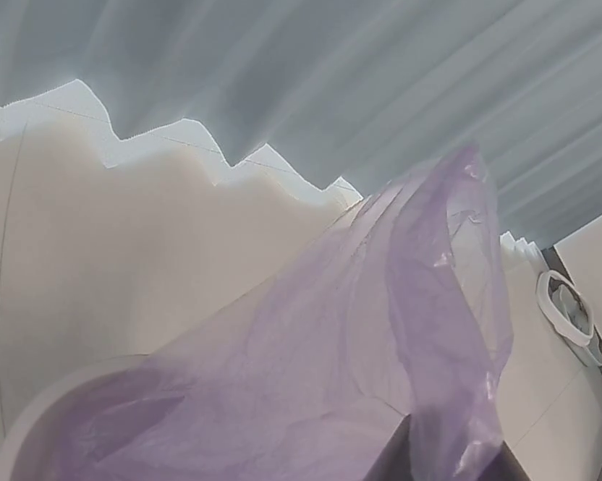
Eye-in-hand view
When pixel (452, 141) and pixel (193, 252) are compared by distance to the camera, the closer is pixel (193, 252).
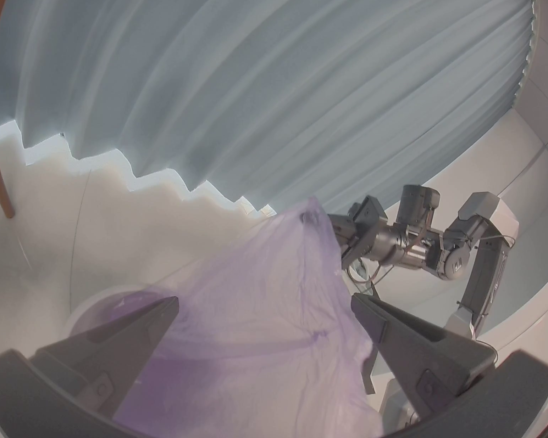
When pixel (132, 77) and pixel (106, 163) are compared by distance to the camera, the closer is pixel (132, 77).
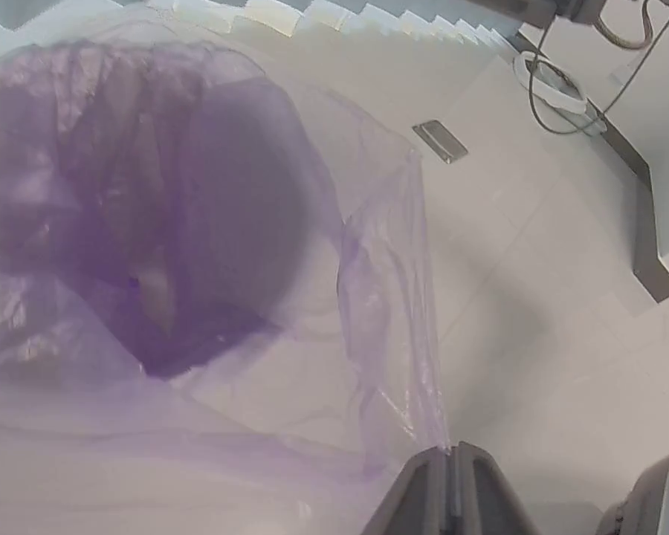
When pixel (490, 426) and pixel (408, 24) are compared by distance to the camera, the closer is pixel (490, 426).
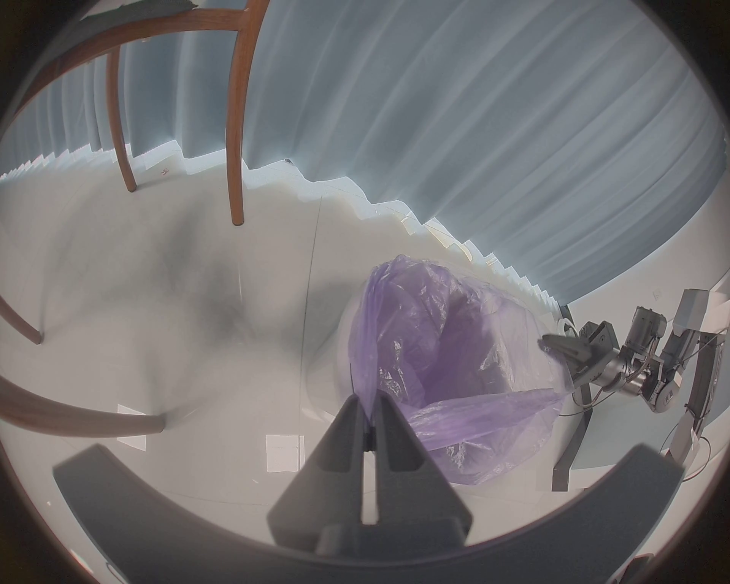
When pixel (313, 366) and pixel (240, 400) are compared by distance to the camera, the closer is pixel (240, 400).
